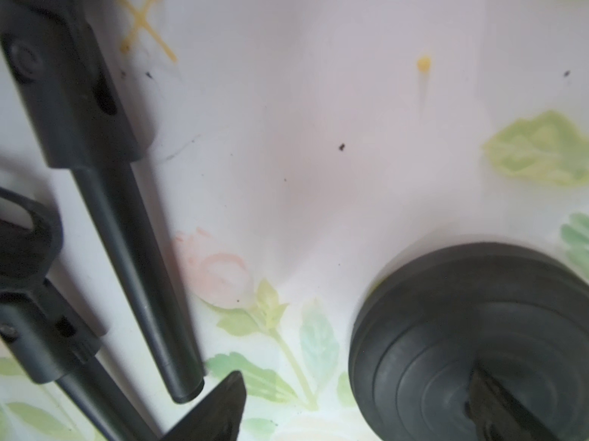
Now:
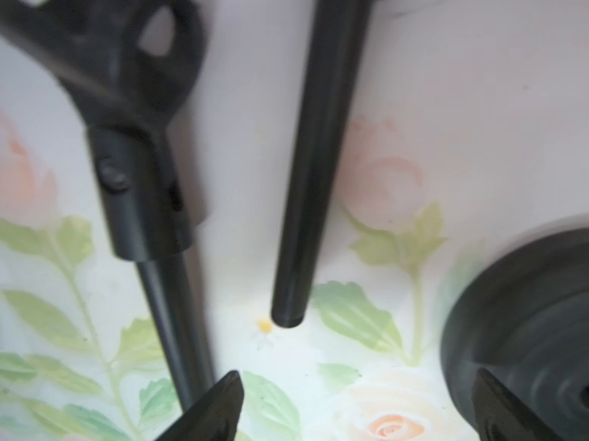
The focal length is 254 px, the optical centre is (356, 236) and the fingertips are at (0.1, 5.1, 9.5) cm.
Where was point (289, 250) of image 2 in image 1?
[156, 344]
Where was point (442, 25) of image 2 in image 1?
[203, 155]
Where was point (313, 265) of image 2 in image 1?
[196, 346]
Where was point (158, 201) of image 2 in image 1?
[51, 334]
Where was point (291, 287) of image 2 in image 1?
[174, 371]
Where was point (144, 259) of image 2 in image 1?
[60, 376]
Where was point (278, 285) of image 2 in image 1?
[161, 372]
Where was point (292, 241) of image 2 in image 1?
[154, 336]
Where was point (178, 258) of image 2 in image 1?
[90, 365]
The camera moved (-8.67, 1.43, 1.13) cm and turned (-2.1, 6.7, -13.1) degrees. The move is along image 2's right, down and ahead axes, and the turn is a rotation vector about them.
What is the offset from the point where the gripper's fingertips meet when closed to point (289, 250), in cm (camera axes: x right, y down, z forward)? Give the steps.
Same point in image 1: (156, 344)
Lens distortion: small
Corrected for the turn = (156, 344) rotated by (2.1, -6.7, 13.1) degrees = (85, 289)
Shift in x = 85 - 289 = -204 px
Pixels from centre = 85 - 356 = -271 px
Depth = (focal length · move right - pixels from centre · move ahead) / shift = (254 · (-8.67) - (-271) · 1.13) / (-204) = (-2202.18 - (-306.23)) / (-204) = -1895.95 / (-204) = 9.3 cm
Right of the camera = (x - centre x) · depth / focal length = (289 - 356) · 9.3 / 254 = -2.5 cm
Down from the camera = (y - centre y) · depth / focal length = (250 - 236) · 9.3 / 254 = 0.5 cm
Offset = (right, down, depth) - fingertips = (-2.5, 0.5, 9.3) - (0.1, 5.1, 9.5) = (-2.6, -4.6, -0.2) cm
Between the fingers? no
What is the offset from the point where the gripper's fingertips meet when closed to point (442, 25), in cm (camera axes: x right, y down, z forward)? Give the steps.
Same point in image 1: (203, 155)
Lens distortion: small
Corrected for the turn = (203, 155) rotated by (2.1, -6.7, 13.1) degrees = (183, 98)
Shift in x = 183 - 442 = -259 px
Pixels from centre = 183 - 356 = -173 px
Depth = (focal length · move right - pixels from centre · move ahead) / shift = (254 · (-8.67) - (-173) · 1.13) / (-259) = (-2202.18 - (-195.49)) / (-259) = -2006.69 / (-259) = 7.7 cm
Right of the camera ≈ 2.6 cm
Down from the camera ≈ -6.0 cm
Offset = (right, down, depth) - fingertips = (2.6, -6.0, 7.7) - (0.1, 5.1, 9.5) = (2.5, -11.1, -1.8) cm
Between the fingers? no
